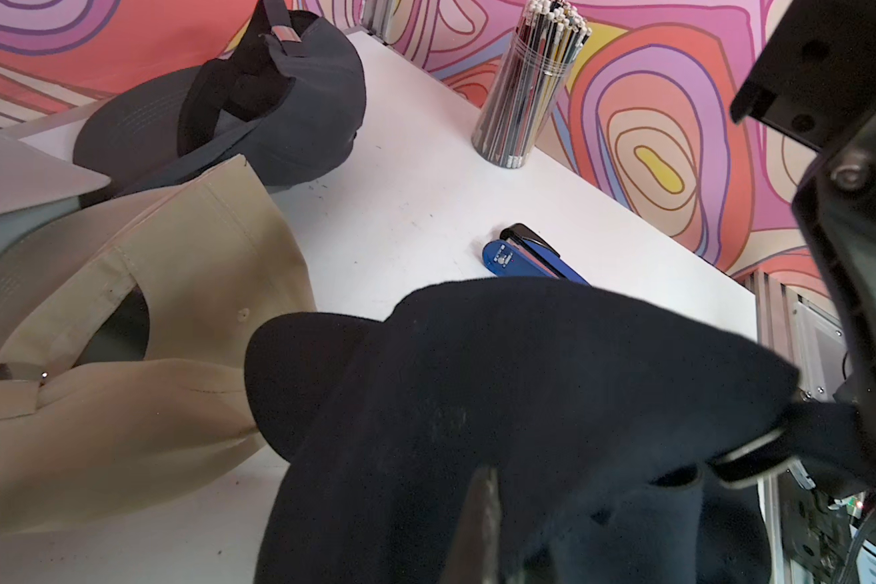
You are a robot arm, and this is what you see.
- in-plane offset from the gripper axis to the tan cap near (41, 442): Left: 18 cm / down: 5 cm.
